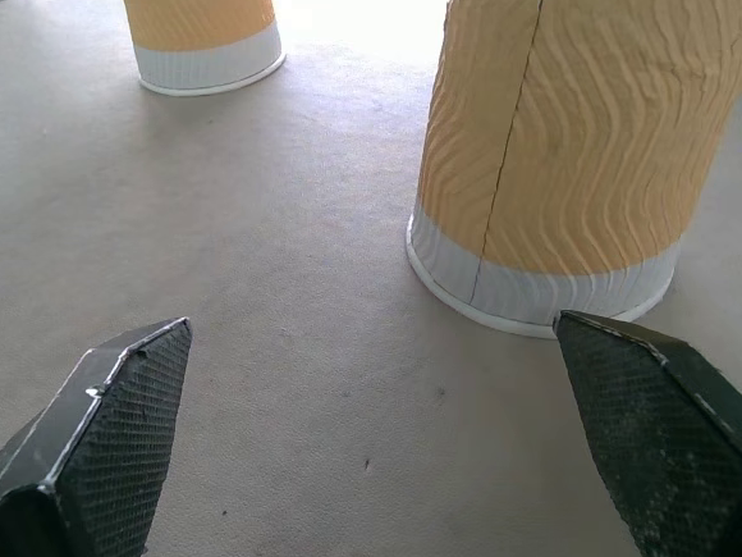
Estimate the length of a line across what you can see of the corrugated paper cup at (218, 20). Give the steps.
Actual size ≈ 6.7 cm
Edges: (131, 38), (273, 9)
Size in pixels = √((273 - 131)² + (38 - 9)²) = 145 px
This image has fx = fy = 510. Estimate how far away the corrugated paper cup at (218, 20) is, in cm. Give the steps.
Depth = focal length × actual size / size in pixels = 510 × 6.7 / 145 = 23.6 cm
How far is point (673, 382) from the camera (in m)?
0.068
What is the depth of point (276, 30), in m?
0.248
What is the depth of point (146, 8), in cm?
22.0
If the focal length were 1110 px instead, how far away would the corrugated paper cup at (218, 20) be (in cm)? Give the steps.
Depth = focal length × actual size / size in pixels = 1110 × 6.7 / 145 = 51.3 cm
